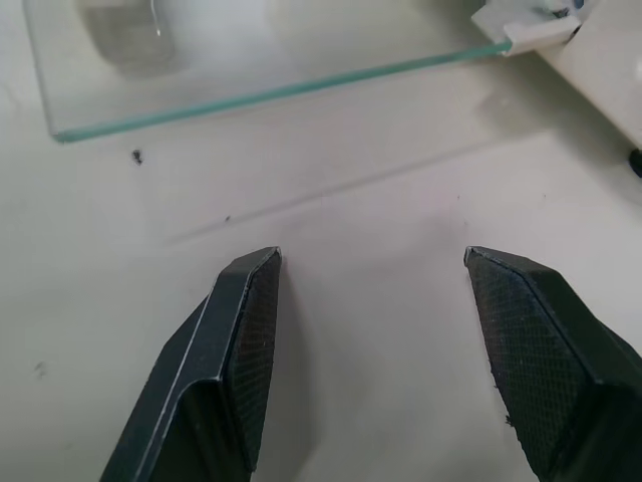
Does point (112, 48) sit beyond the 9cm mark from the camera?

Yes.

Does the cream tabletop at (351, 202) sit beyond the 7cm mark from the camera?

Yes.

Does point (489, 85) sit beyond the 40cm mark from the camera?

No.

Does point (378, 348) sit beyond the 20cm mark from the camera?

No.

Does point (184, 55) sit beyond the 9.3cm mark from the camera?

Yes.

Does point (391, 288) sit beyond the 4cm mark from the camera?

Yes.

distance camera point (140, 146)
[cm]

Roughly 11.9cm.

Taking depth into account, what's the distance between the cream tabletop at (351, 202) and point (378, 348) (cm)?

Roughly 4.4cm.

